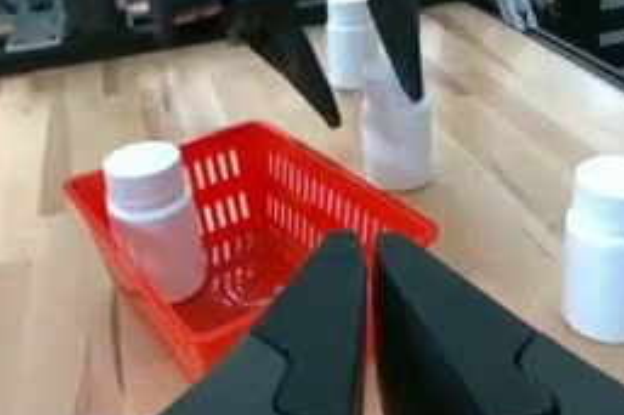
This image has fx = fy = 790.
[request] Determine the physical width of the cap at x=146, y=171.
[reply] 3.5 cm
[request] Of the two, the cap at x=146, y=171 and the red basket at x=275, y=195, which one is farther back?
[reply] the red basket
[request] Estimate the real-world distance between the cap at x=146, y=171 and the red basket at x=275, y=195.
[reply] 8.3 cm
